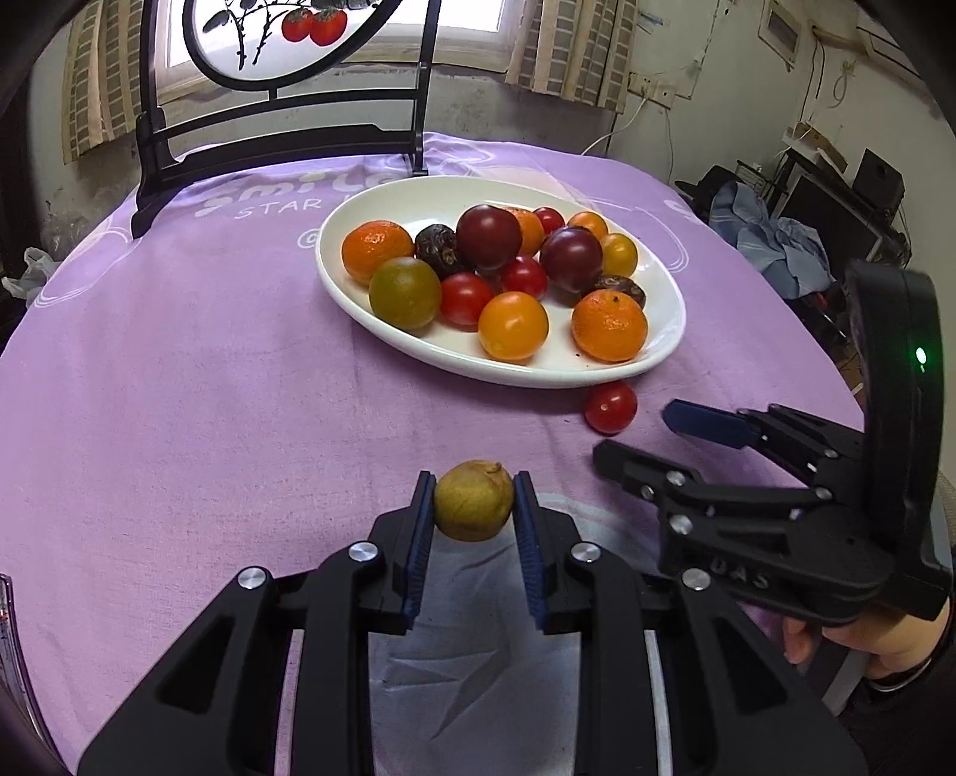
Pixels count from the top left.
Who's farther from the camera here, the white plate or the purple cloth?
the white plate
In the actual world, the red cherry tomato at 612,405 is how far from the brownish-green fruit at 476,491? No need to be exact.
approximately 10 centimetres
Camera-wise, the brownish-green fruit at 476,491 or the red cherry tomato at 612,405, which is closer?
the brownish-green fruit
